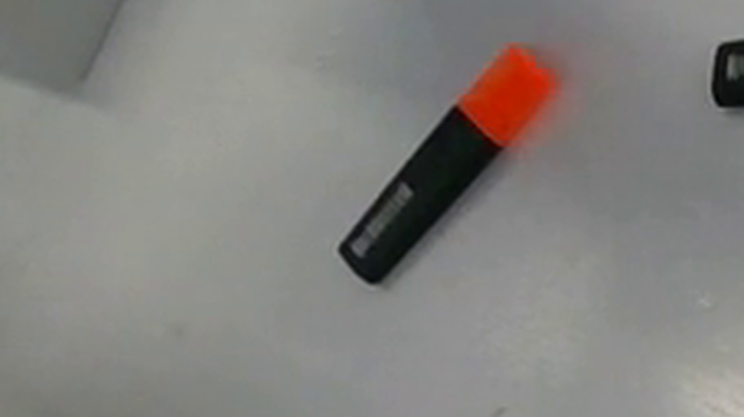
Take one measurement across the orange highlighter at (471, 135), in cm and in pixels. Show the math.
Physical size: about 10.4 cm
Opposite edges: (350, 266), (539, 63)
Size in the image = sqrt((539 - 350)^2 + (266 - 63)^2) = 277 px
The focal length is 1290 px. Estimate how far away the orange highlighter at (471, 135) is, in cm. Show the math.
Distance = focal length * physical size / size in the image = 1290 * 10.4 / 277 = 48.4 cm
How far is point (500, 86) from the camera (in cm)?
47.4
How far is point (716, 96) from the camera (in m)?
0.44
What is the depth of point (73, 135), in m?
0.61
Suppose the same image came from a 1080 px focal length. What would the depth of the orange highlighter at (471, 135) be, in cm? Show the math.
Distance = focal length * physical size / size in the image = 1080 * 10.4 / 277 = 40.5 cm
